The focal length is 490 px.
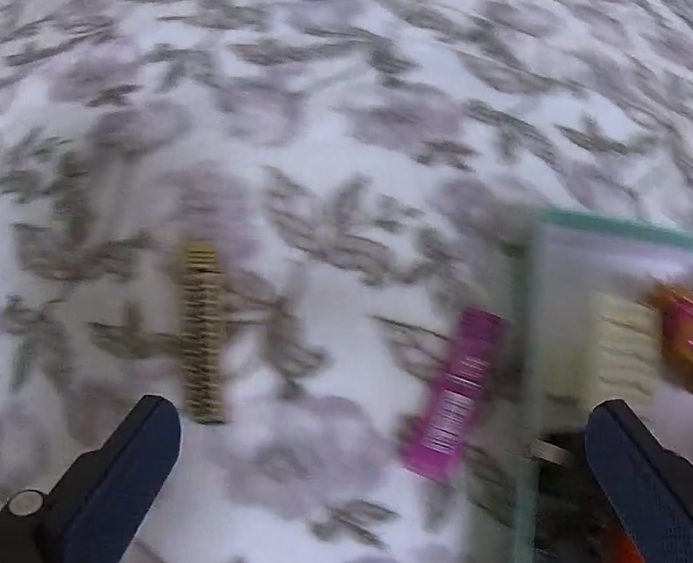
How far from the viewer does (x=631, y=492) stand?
80 mm

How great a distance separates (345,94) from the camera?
10.89 inches

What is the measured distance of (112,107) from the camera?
0.885 ft

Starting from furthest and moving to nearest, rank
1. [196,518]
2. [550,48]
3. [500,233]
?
[550,48], [500,233], [196,518]

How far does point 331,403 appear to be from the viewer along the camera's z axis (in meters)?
0.210

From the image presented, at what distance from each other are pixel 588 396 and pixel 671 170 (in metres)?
0.197

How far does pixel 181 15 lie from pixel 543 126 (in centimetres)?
26.4

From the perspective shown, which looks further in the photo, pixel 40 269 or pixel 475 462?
pixel 40 269

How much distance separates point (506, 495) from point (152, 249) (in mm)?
205

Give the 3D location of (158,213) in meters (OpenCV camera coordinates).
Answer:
(-0.099, -0.035, 0.242)

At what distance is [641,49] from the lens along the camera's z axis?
316 millimetres

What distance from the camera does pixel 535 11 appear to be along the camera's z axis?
0.322 metres

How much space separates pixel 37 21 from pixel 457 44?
1.123 ft

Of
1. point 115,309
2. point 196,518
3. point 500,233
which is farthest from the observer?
point 500,233

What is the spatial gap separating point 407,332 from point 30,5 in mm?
424

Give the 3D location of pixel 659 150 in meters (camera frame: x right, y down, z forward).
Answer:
(0.211, -0.087, 0.273)

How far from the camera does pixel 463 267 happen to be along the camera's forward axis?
23.6 cm

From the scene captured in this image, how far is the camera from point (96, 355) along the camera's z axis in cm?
21.2

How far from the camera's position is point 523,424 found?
0.679 ft

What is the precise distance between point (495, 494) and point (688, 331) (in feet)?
0.400

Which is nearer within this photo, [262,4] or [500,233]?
[500,233]

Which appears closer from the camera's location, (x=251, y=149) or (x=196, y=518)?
(x=196, y=518)

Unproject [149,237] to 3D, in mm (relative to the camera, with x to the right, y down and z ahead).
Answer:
(-102, -22, 237)
